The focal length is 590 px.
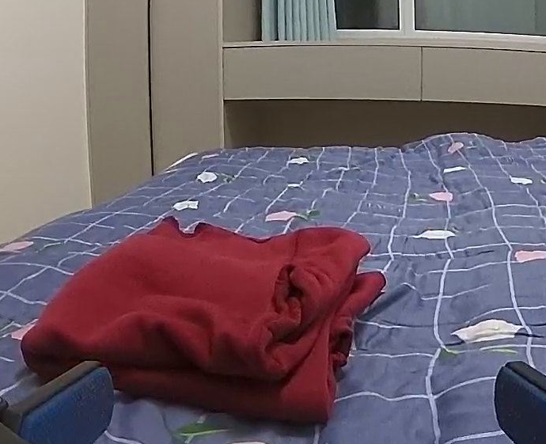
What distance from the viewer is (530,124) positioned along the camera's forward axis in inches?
77.87

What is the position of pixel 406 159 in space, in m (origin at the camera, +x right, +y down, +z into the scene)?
(0.312, -0.147, 1.368)

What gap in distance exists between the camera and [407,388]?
354mm

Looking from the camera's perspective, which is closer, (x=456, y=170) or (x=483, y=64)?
(x=456, y=170)

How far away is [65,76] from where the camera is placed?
202.0cm

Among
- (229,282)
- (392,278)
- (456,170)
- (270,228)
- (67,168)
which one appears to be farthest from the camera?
(67,168)

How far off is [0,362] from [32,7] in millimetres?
1727

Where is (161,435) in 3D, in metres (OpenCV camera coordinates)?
(-0.063, 0.118, 0.311)

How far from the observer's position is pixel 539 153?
1290 mm

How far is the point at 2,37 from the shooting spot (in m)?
1.655

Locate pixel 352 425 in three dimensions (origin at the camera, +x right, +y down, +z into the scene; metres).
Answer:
(0.044, 0.115, 0.321)

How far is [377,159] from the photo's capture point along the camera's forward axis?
1.362 meters

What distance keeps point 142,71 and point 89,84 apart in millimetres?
235

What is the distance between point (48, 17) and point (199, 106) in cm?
63.9

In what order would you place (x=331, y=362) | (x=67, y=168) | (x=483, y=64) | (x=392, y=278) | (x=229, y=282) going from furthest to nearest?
1. (x=67, y=168)
2. (x=483, y=64)
3. (x=392, y=278)
4. (x=229, y=282)
5. (x=331, y=362)

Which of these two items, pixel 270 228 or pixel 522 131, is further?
pixel 522 131

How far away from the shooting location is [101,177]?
7.371 feet

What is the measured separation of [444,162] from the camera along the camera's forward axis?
1275 millimetres

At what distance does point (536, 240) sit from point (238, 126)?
1.658 m

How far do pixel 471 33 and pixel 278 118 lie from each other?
1060mm

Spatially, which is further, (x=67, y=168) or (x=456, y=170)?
(x=67, y=168)

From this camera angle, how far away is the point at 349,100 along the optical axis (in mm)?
2110

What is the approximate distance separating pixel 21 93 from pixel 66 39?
33.6cm
